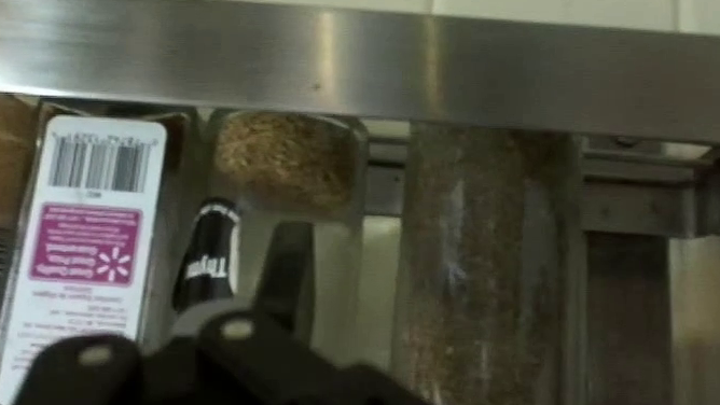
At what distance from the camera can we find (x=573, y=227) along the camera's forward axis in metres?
0.18

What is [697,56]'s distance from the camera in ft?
0.55

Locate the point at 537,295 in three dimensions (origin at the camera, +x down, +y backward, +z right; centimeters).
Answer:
(2.0, -17.1, 3.8)

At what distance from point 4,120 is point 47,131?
0.02 m

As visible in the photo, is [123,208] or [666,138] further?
[123,208]

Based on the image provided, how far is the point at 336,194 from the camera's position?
0.640ft

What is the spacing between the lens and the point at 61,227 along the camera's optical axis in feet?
0.63

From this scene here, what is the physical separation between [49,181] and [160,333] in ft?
0.15

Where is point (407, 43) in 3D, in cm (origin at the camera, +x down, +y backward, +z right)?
(-3.4, -16.7, 1.0)

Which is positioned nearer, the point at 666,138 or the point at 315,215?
the point at 666,138

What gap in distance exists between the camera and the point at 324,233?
191 mm

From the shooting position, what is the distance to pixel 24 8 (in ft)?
0.56

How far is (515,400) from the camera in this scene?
0.545 feet

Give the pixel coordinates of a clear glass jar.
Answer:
(492,242)

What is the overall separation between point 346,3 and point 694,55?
0.416 feet

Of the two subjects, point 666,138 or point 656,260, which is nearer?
point 666,138

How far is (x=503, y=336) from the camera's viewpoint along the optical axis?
6.61 inches

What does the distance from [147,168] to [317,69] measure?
0.06m
